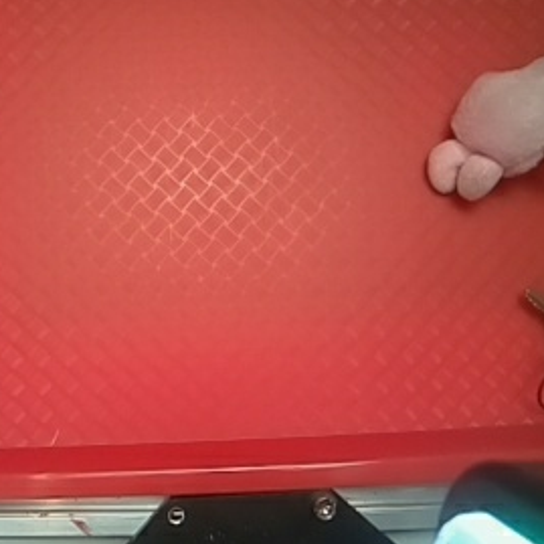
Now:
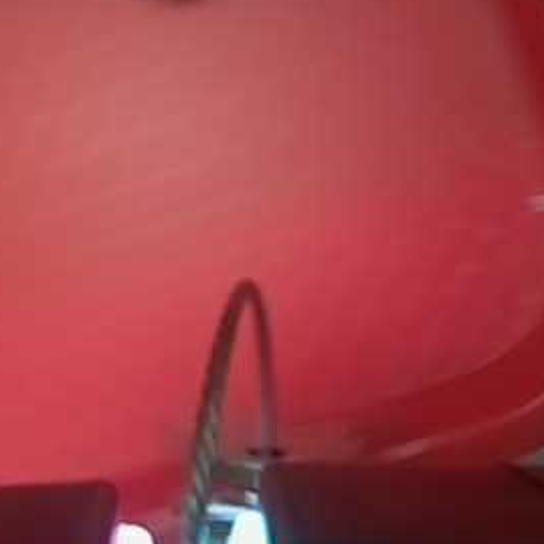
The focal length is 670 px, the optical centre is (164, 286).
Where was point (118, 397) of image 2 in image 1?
[389, 390]
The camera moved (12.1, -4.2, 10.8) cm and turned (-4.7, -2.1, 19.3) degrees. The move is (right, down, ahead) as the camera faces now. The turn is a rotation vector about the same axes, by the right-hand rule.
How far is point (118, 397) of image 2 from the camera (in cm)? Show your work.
Same point in image 1: (389, 390)
Lens distortion: small
Without the rotation = (389, 390) rotated by (4.7, 2.1, -19.3) degrees = (428, 252)
Disparity in x = 428 - 118 = 310 px
Pixels from centre = 428 - 164 = 264 px
Depth = (focal length × move right - pixels from centre × move ahead) / disparity = (670 × 12.1 - 264 × 10.8) / 310 = (8107 - 2851.2) / 310 = 5255.8 / 310 = 17.0 cm
